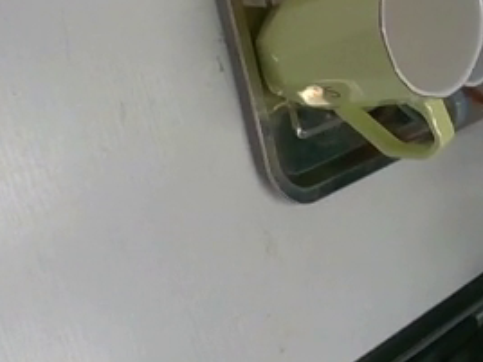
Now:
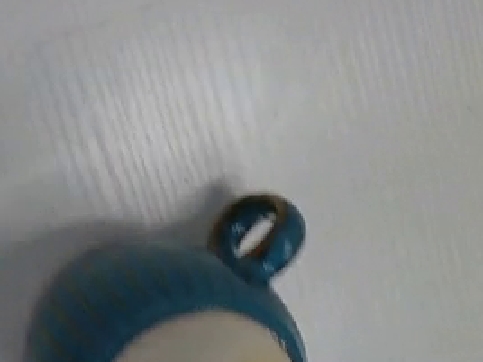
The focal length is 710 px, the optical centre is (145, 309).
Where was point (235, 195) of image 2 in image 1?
out of view
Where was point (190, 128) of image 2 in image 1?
out of view
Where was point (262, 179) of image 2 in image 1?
out of view
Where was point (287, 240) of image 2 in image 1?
out of view
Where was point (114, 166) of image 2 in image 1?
out of view
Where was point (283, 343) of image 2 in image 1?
out of view
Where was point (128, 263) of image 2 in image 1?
out of view
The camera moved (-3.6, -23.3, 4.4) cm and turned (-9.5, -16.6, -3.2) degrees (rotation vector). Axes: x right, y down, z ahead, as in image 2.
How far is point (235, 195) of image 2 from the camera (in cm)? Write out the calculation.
In image 1: out of view, so can't triangulate
Depth ≈ 24.7 cm
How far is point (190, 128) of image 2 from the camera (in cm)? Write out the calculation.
In image 1: out of view, so can't triangulate
Depth ≈ 23.6 cm
